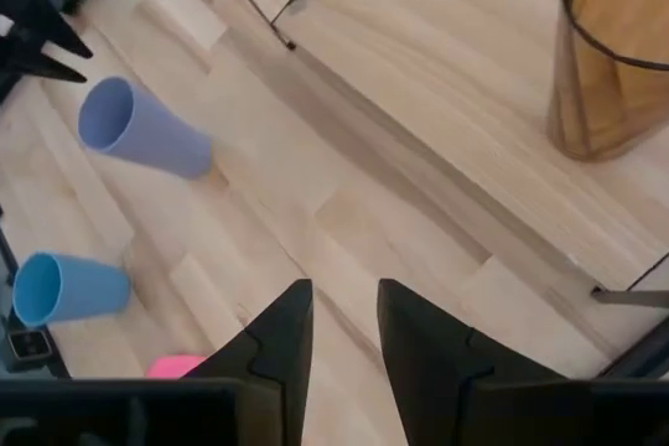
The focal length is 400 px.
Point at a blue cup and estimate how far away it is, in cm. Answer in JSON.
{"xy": [69, 289], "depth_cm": 41.6}
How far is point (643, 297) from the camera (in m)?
0.30
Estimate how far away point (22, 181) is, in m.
0.63
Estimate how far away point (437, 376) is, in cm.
6.9
